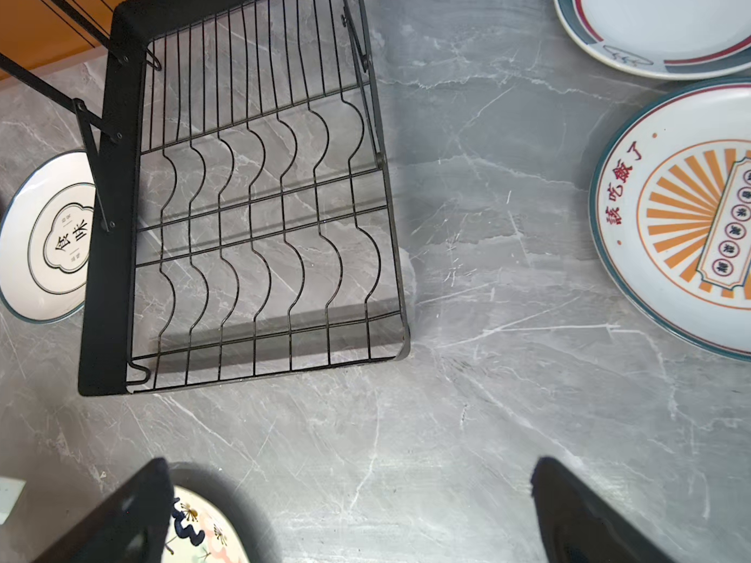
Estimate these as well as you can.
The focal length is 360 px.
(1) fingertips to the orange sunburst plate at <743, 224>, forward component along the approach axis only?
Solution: roughly 7.9 inches
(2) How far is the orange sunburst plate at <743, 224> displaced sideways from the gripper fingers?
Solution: 11.6 inches right
